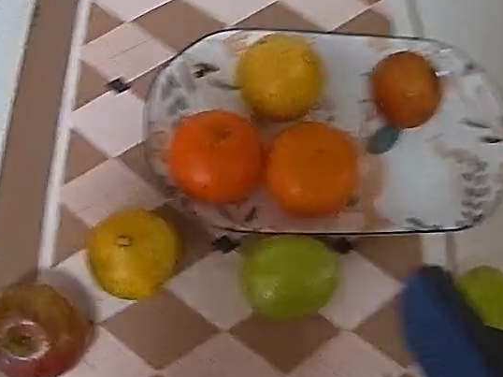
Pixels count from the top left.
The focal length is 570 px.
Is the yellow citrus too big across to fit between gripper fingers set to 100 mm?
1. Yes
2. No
2
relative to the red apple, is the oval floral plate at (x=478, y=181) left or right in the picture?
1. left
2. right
2
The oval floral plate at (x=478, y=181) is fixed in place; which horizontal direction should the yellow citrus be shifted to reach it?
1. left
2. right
2
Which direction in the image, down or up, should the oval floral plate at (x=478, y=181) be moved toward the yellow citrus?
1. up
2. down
2
